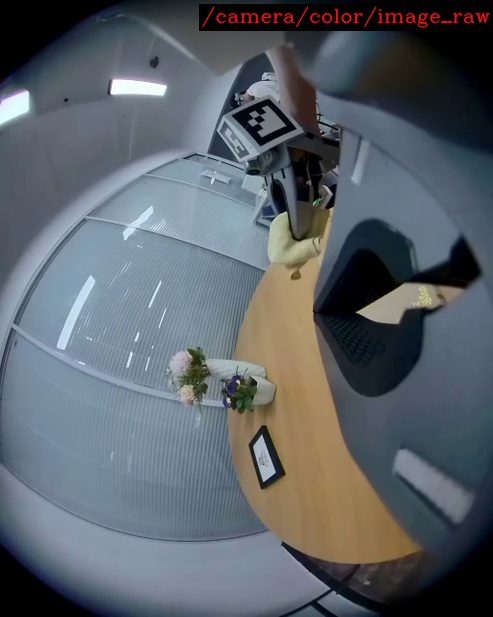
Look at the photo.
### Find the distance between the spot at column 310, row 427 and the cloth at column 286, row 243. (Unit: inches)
I get 13.5 inches.

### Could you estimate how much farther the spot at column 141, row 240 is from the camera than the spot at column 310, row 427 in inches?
The spot at column 141, row 240 is farther by 28.3 inches.

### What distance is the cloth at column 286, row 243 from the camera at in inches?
The cloth at column 286, row 243 sits about 8.0 inches away.

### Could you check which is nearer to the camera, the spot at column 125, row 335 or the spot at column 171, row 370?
The spot at column 171, row 370 is in front.

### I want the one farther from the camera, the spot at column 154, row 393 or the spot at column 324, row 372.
Looks like the spot at column 154, row 393.

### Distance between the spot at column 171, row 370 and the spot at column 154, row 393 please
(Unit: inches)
Approximately 18.8 inches.

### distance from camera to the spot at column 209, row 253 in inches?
The depth is 44.8 inches.

